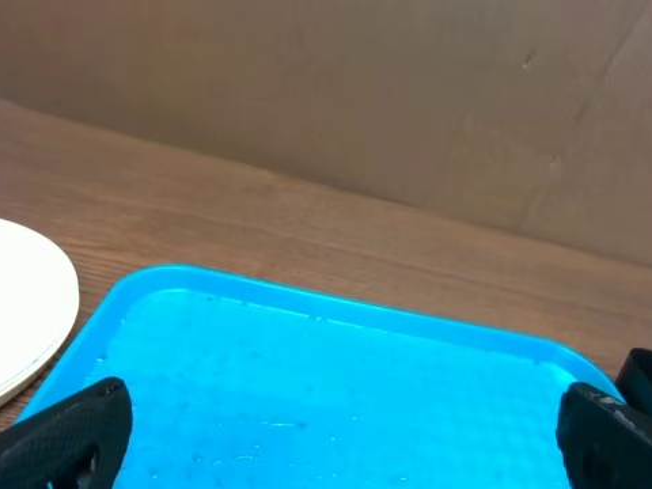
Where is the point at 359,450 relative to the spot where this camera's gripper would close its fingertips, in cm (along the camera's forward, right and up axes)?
(17.5, 1.7, -9.3)

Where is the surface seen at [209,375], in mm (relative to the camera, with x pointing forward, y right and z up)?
(293, -76, -86)

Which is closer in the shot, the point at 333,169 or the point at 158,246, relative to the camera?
the point at 158,246

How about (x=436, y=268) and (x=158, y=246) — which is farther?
(x=436, y=268)

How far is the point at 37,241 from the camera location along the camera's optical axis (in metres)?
0.333

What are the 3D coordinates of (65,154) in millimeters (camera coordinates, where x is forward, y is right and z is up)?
(517, -298, 104)

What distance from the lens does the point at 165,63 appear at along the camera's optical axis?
57.7 centimetres

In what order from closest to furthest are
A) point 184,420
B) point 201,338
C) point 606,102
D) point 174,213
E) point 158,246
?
1. point 184,420
2. point 201,338
3. point 158,246
4. point 174,213
5. point 606,102

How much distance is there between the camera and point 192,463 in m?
0.240

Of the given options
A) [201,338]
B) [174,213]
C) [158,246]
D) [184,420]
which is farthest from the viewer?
[174,213]

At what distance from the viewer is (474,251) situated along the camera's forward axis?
553mm

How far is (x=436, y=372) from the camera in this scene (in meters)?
0.346

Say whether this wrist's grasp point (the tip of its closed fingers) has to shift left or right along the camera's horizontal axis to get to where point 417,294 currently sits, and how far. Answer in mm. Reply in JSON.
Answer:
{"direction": "right", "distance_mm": 89}

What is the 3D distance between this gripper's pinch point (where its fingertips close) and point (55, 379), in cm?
21.8

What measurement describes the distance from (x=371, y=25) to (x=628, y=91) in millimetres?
328

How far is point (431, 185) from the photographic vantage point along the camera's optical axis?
0.615m

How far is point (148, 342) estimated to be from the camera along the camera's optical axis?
0.998ft

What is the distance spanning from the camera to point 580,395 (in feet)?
0.281

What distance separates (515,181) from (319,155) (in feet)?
0.898

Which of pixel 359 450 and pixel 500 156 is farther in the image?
pixel 500 156

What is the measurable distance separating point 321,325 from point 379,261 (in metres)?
0.140

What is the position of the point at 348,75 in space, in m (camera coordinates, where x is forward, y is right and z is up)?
(0.548, 0.028, 0.210)

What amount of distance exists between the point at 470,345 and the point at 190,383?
0.237 m

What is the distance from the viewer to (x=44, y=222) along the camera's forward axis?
39.8 centimetres

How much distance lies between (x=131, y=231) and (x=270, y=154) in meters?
0.253

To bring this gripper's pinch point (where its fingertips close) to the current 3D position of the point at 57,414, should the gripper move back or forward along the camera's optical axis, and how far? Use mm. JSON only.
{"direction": "back", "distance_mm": 20}

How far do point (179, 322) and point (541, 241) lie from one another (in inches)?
20.89
